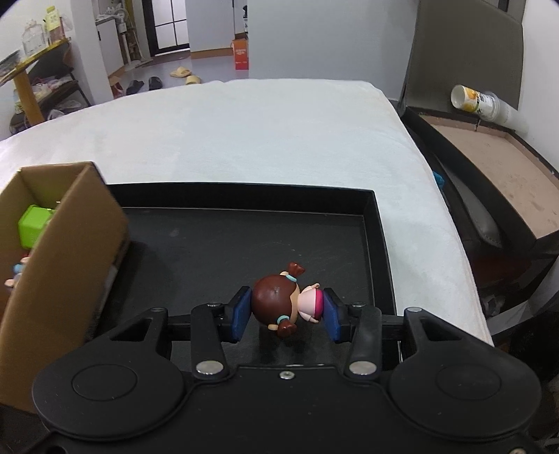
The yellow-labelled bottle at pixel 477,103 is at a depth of 44 centimeters.
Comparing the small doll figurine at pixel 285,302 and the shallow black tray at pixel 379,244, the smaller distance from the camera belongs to the small doll figurine.
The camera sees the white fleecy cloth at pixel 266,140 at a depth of 34 centimeters.
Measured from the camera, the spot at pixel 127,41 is 194 centimeters away.
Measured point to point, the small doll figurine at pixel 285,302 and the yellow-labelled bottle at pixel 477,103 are 65 centimeters apart.
